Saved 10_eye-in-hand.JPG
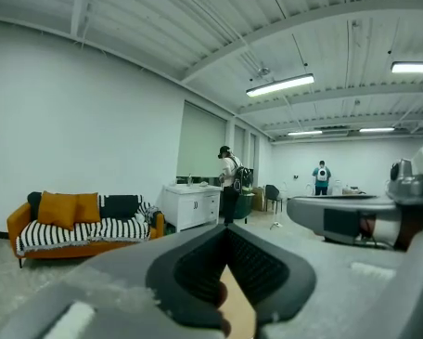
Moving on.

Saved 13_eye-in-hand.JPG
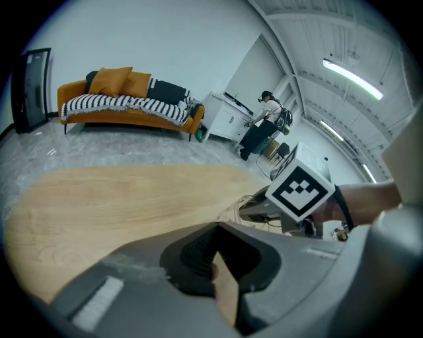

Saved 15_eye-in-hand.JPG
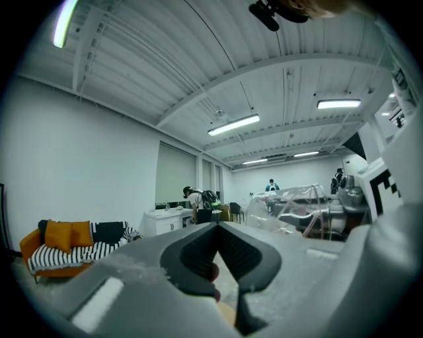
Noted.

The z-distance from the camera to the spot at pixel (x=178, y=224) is 1.87 m.
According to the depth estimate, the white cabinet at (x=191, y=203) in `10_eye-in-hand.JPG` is 2.29 m from the camera.
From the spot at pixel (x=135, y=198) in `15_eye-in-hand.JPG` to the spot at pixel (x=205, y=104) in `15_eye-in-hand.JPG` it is 2.50 m.
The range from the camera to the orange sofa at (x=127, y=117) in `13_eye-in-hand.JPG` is 0.76 m.
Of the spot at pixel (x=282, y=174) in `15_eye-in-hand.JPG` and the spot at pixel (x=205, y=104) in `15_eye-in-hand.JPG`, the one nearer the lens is the spot at pixel (x=205, y=104) in `15_eye-in-hand.JPG`.
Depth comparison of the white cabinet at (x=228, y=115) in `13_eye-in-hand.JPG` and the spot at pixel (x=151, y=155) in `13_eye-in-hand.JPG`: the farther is the white cabinet at (x=228, y=115) in `13_eye-in-hand.JPG`.
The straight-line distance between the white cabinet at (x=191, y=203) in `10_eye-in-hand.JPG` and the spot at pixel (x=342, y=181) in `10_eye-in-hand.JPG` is 5.13 m.
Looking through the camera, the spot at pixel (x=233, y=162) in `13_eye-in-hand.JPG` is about 1.66 m away.
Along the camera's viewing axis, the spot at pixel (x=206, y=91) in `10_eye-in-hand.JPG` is 2.80 m out.
